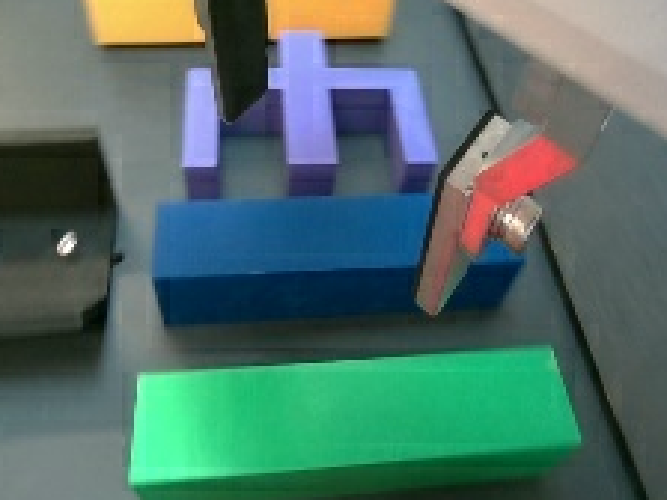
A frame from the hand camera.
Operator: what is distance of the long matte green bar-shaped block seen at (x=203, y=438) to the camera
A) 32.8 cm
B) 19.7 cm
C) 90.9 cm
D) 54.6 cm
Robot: B
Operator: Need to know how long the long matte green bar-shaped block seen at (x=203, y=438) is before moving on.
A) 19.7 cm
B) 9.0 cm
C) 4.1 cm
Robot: A
